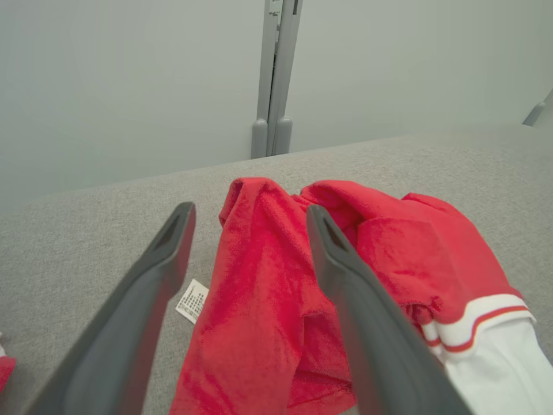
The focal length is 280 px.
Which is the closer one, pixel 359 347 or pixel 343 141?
pixel 359 347

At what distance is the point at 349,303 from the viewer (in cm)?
7.6

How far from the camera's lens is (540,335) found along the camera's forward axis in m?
0.242

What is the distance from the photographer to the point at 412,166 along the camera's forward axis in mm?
413

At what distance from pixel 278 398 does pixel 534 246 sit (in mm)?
323

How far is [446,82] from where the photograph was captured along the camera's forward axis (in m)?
0.775

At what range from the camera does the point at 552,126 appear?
3.388ft

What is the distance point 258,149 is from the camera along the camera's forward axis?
2.377 feet

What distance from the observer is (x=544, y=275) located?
291mm

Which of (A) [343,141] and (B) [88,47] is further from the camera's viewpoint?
(A) [343,141]

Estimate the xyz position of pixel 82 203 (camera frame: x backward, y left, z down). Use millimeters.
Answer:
(-281, 211, -4)

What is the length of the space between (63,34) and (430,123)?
919 mm

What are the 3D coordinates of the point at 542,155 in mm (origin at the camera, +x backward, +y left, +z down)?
(-496, -437, -86)

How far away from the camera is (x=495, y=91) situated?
2.796 feet

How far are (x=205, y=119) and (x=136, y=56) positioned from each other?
0.185m

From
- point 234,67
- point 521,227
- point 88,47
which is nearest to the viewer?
point 521,227

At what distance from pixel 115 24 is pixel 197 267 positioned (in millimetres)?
459

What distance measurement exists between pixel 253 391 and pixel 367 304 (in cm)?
12.1

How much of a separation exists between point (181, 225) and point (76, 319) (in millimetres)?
173

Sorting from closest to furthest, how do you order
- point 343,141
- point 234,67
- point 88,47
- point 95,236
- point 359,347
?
1. point 359,347
2. point 95,236
3. point 88,47
4. point 234,67
5. point 343,141

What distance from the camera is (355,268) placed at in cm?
8.1

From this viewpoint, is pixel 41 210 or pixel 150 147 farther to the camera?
pixel 150 147

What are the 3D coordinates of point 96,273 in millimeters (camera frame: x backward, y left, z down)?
(-219, 151, 56)
